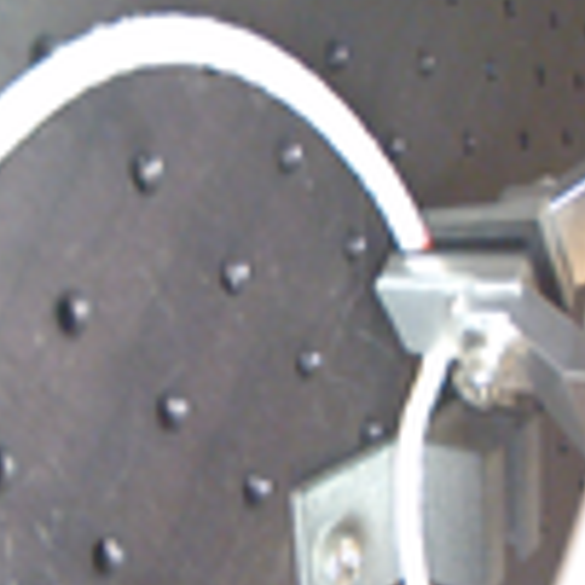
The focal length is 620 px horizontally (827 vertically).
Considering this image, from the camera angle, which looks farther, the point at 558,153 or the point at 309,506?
the point at 558,153

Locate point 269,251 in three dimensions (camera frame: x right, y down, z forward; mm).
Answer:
(-5, -7, 133)

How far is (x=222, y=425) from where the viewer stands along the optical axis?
126 millimetres

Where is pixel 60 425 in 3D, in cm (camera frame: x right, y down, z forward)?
(-4.1, 1.8, 10.5)

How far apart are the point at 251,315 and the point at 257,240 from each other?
0.040ft

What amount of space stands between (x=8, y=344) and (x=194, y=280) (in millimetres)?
38

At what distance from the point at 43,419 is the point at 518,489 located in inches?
4.64

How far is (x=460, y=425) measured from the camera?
0.508 feet

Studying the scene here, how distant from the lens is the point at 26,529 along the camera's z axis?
0.328 ft

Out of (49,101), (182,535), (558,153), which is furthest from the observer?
(558,153)

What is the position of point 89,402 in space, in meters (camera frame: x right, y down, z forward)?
(-0.037, 0.015, 0.108)

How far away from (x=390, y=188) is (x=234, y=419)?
5.5cm

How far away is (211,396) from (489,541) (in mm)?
73

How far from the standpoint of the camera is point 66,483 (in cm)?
10.5

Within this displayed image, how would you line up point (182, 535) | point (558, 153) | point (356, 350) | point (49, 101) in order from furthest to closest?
point (558, 153) → point (356, 350) → point (182, 535) → point (49, 101)

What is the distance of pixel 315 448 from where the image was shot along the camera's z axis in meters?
0.14

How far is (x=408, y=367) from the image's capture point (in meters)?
0.16

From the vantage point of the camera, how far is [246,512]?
0.423 feet

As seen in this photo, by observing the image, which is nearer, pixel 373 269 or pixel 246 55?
pixel 246 55

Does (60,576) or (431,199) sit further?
(431,199)

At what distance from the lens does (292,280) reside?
137mm

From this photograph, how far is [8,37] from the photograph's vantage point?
0.10 m

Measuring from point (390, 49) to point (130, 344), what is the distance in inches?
3.61
